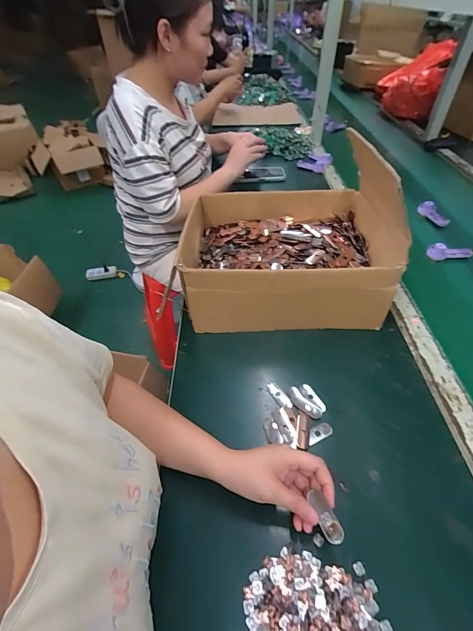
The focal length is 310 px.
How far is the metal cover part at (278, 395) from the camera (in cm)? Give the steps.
Endpoints: (269, 383), (290, 408)
Real span ≈ 5.1 cm
Span in pixels = √((290 - 269)² + (408 - 383)²) = 33 px
Distance from the camera = focal length · real span / span in pixels = 310 · 5.1 / 33 = 47.9 cm
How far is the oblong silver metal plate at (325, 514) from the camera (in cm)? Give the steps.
Endpoints: (311, 489), (339, 544)
Real span ≈ 6.6 cm
Span in pixels = √((339 - 311)² + (544 - 489)²) = 62 px
Distance from the camera = focal length · real span / span in pixels = 310 · 6.6 / 62 = 33.0 cm
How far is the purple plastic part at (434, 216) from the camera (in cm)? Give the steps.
Endpoints: (419, 204), (449, 223)
Real span ≈ 9.3 cm
Span in pixels = √((449 - 419)² + (223 - 204)²) = 36 px
Distance from the camera = focal length · real span / span in pixels = 310 · 9.3 / 36 = 80.1 cm
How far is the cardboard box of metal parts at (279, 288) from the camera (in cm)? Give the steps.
Endpoints: (181, 234), (411, 232)
Real span ≈ 46.2 cm
Span in pixels = √((411 - 181)² + (234 - 232)²) = 230 px
Distance from the camera = focal length · real span / span in pixels = 310 · 46.2 / 230 = 62.3 cm
